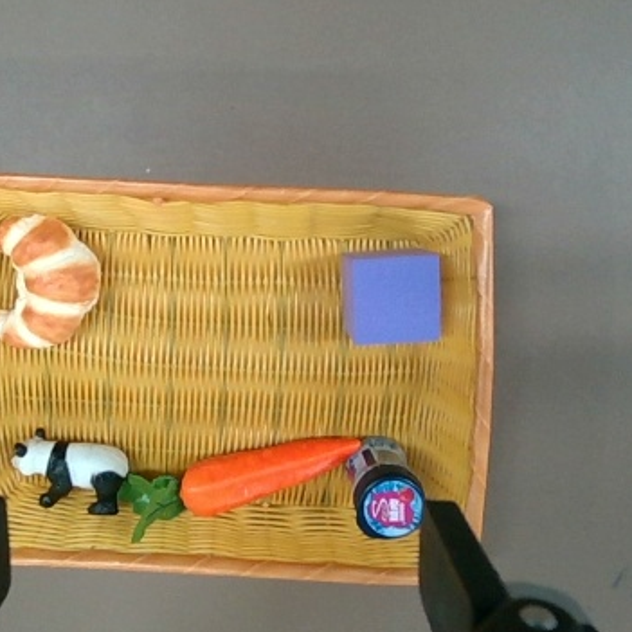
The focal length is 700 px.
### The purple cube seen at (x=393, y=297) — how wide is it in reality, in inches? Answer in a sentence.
To fit around the purple cube seen at (x=393, y=297), the fingers should spread 2.7 in.

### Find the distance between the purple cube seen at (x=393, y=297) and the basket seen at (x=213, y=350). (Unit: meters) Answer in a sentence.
The direct distance between the purple cube seen at (x=393, y=297) and the basket seen at (x=213, y=350) works out to 0.151 m.

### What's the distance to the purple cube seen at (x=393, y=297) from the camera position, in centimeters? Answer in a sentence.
The purple cube seen at (x=393, y=297) appears at a camera distance of 47.8 cm.

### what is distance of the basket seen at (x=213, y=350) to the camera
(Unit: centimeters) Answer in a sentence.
The depth of the basket seen at (x=213, y=350) is 54.7 cm.

